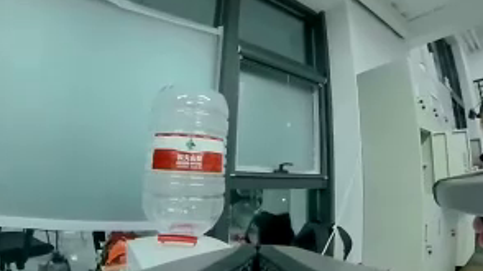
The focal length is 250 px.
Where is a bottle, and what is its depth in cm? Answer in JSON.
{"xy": [189, 122], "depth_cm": 64.8}
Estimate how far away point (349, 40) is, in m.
1.806
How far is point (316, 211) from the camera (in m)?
1.800
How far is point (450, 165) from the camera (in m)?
1.359
